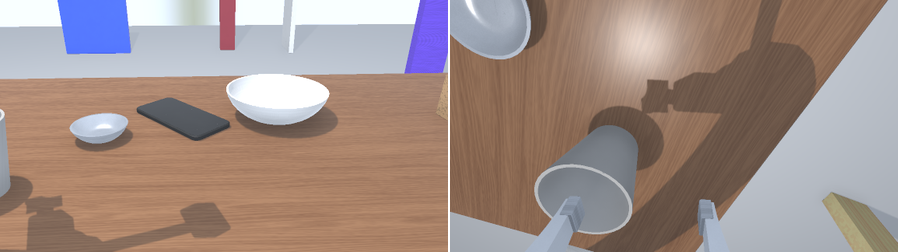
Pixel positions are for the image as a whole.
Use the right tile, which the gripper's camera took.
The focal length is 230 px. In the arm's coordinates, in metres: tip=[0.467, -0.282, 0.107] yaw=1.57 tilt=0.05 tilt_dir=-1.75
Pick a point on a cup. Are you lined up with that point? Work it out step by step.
Cup: pixel (593, 188)
Where the gripper would land: (662, 120)
Gap right in the picture ≈ -0.073 m
Gap up in the picture ≈ -0.068 m
Picture right, in the arm's axes = (cos(yaw), sin(yaw)) = (cos(1.57), sin(1.57)) = (0.001, 1.000)
Picture up, in the arm's axes = (-sin(yaw), cos(yaw)) = (-1.000, 0.001)
Move = gap right × picture right + gap up × picture up = -0.073 × (0.001, 1.000) + (-0.068) × (-1.000, 0.001) = (0.068, -0.073) m
Goal = tip + move = (0.467, -0.282) + (0.068, -0.073) = (0.535, -0.355) m
Distance to move = √(0.068² + (-0.073)²) = 0.100 m
Lined up (within 0.02 m)? 0.100 ≥ 0.02, so no
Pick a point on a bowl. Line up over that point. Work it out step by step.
Bowl: pixel (477, 1)
Where the gripper would land: (662, 120)
Gap right in the picture ≈ -0.159 m
Gap up in the picture ≈ 0.108 m
Picture right, in the arm's axes = (cos(yaw), sin(yaw)) = (cos(1.57), sin(1.57)) = (0.001, 1.000)
Picture up, in the arm's axes = (-sin(yaw), cos(yaw)) = (-1.000, 0.001)
Move = gap right × picture right + gap up × picture up = -0.159 × (0.001, 1.000) + 0.108 × (-1.000, 0.001) = (-0.108, -0.159) m
Goal = tip + move = (0.467, -0.282) + (-0.108, -0.159) = (0.359, -0.441) m
Distance to move = √((-0.108)² + (-0.159)²) = 0.192 m
Lined up already (within 0.02 m)? 0.192 ≥ 0.02, so no
